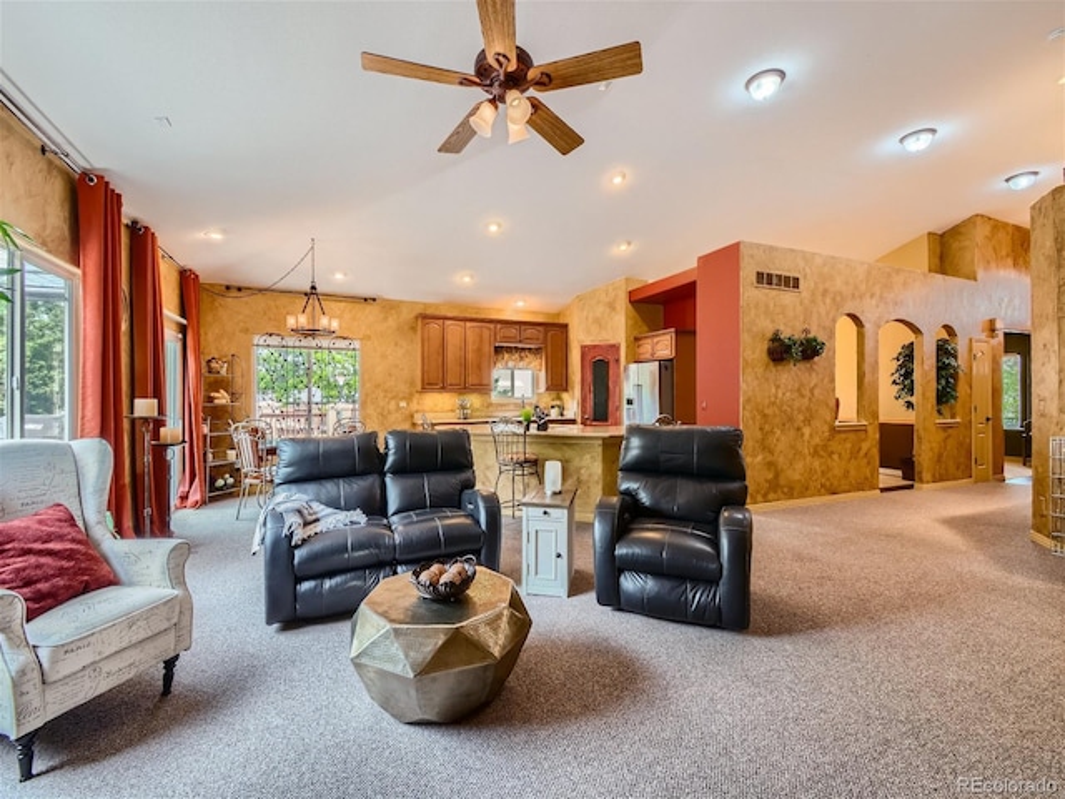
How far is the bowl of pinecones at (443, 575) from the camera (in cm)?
205.1
